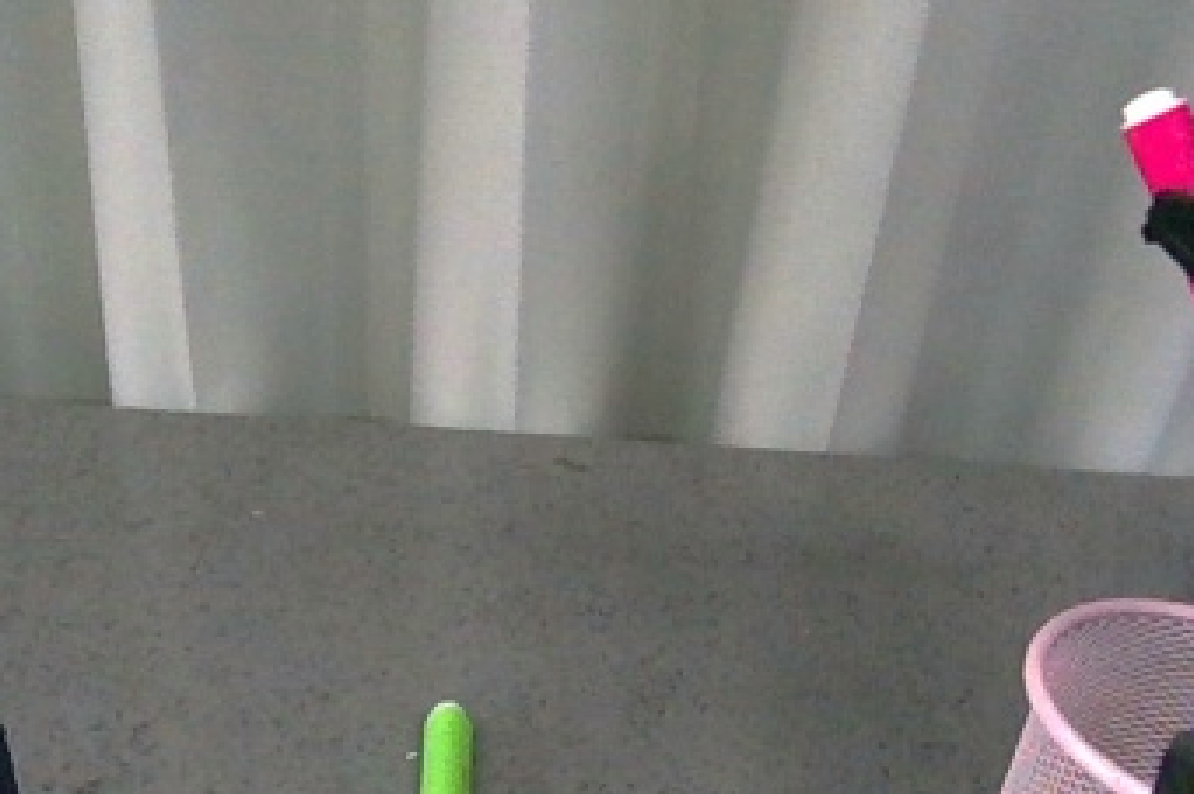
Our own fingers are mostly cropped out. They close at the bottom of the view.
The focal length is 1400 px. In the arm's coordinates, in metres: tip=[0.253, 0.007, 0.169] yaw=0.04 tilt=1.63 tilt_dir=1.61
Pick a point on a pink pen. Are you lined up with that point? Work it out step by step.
Pink pen: pixel (1167, 145)
Going straight down, the gripper lands: below the picture
Gap right in the picture ≈ 0.156 m
Gap up in the picture ≈ 0.232 m
Picture right, in the arm's axes = (cos(yaw), sin(yaw)) = (cos(0.04), sin(0.04)) = (0.999, 0.040)
Picture up, in the arm's axes = (-sin(yaw), cos(yaw)) = (-0.040, 0.999)
Move = gap right × picture right + gap up × picture up = 0.156 × (0.999, 0.040) + 0.232 × (-0.040, 0.999) = (0.147, 0.238) m
Goal = tip + move = (0.253, 0.007) + (0.147, 0.238) = (0.400, 0.245) m
Distance to move = √(0.147² + 0.238²) = 0.280 m
Lined up (within 0.02 m)? 0.280 ≥ 0.02, so no
